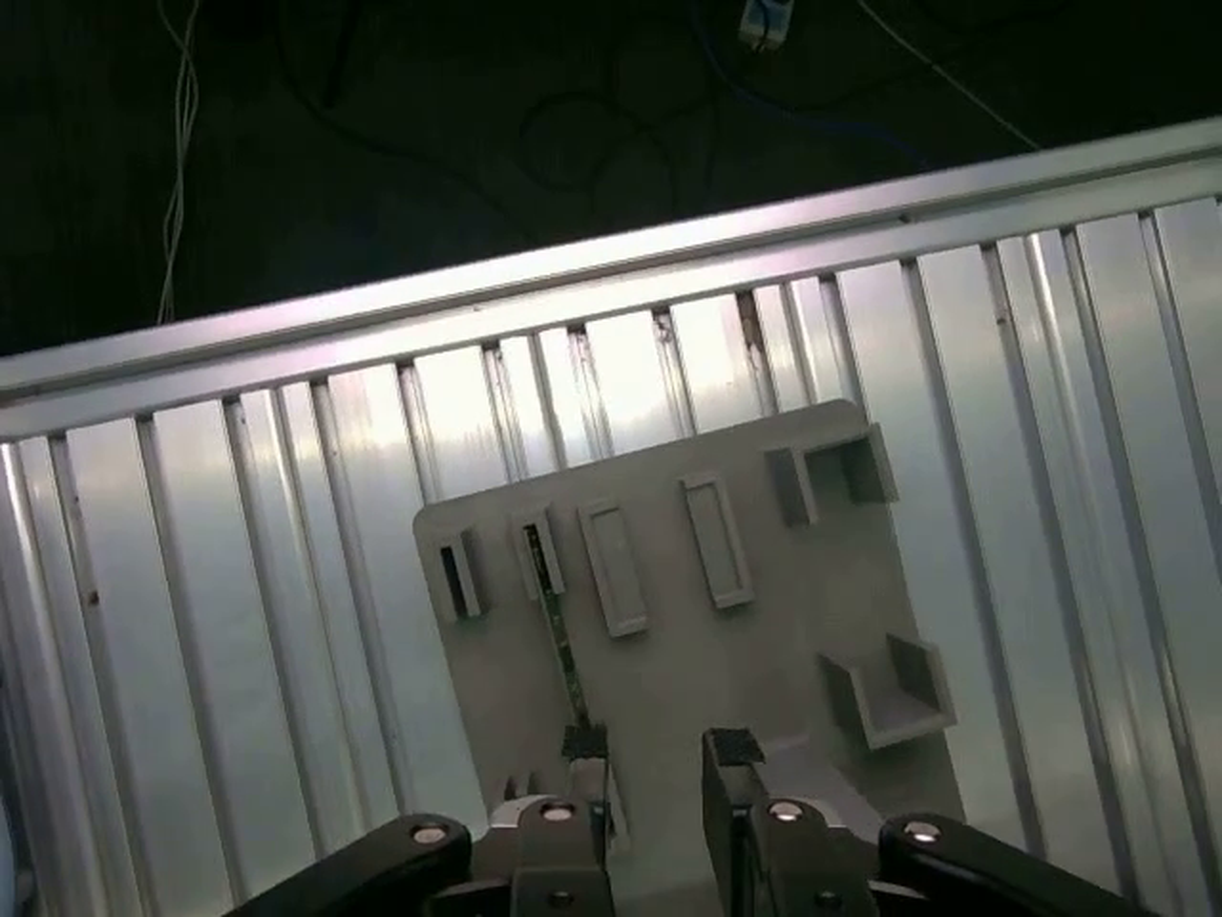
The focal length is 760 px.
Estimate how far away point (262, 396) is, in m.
0.340
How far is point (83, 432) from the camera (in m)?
0.337
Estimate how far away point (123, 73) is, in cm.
114.0
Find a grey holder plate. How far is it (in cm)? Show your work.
Pixel: (728, 574)
Opposite edges: (466, 727), (910, 611)
Span in the image = √((910 − 466)² + (727 − 611)²) = 459 px
Physical span ≈ 20.4 cm
Distance from the camera = focal length × physical span ÷ span in the image = 760 × 20.4 ÷ 459 = 33.8 cm
